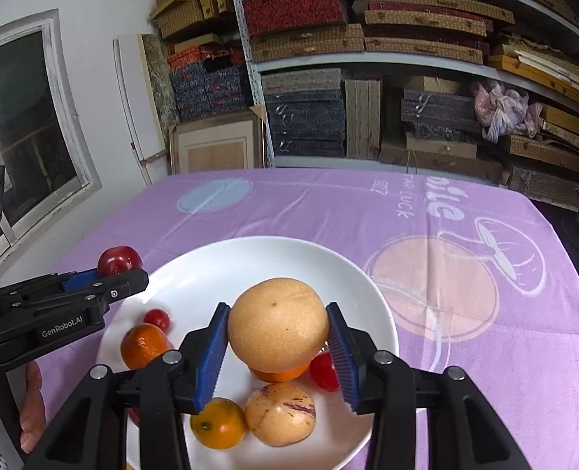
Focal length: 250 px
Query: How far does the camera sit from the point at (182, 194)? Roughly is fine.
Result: 53 centimetres.
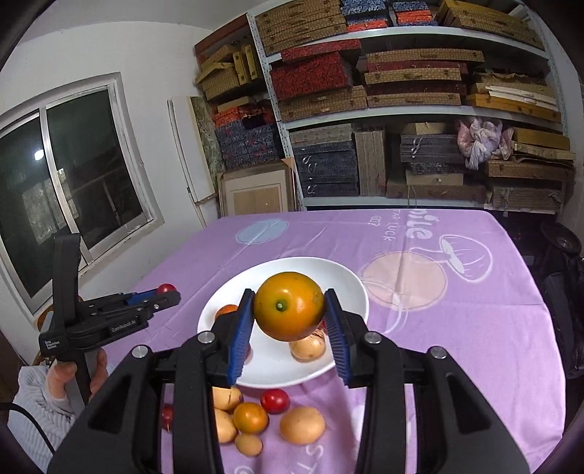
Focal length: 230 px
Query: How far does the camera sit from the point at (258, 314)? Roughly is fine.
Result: 11 centimetres.
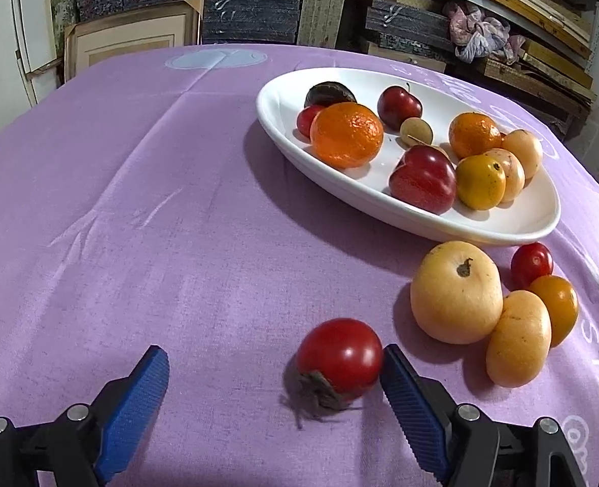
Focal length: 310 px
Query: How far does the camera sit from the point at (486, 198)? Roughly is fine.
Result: 18 centimetres.
